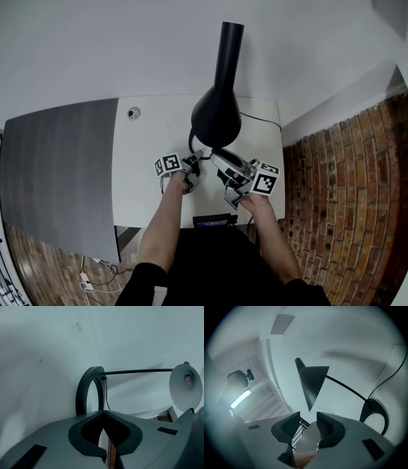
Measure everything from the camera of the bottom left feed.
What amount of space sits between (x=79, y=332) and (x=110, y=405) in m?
0.49

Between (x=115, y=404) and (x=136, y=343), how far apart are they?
44.2 centimetres

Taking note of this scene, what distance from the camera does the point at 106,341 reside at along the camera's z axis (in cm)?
23.2

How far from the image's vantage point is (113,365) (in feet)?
1.04

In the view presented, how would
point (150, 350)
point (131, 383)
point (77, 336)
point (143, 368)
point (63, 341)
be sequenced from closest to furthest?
point (63, 341)
point (77, 336)
point (150, 350)
point (143, 368)
point (131, 383)

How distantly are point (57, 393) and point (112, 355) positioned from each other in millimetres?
291

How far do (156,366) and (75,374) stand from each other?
0.43m

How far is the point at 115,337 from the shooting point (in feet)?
0.70

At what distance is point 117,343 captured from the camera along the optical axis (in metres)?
0.23

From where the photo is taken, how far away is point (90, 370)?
14.0 centimetres

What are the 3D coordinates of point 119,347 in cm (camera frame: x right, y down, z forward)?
(8.3, -19.1, 24.5)

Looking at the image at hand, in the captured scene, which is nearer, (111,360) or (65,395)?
(65,395)

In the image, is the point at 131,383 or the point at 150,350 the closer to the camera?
the point at 150,350

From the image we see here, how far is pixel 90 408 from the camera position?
15.5cm

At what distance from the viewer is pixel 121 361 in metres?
0.30

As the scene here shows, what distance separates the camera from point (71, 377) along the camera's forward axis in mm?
90

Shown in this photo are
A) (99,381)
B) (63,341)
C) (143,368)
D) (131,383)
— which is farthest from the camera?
(131,383)

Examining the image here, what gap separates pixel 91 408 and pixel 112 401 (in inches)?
14.66

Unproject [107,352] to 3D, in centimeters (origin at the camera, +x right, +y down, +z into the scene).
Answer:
(2.8, -17.4, 26.9)

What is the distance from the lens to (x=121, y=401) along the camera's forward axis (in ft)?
1.61

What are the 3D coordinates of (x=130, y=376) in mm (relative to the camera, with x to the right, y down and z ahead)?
(174, -65, 355)

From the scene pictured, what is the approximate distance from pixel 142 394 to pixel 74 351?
554 mm

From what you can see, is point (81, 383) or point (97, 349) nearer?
point (81, 383)
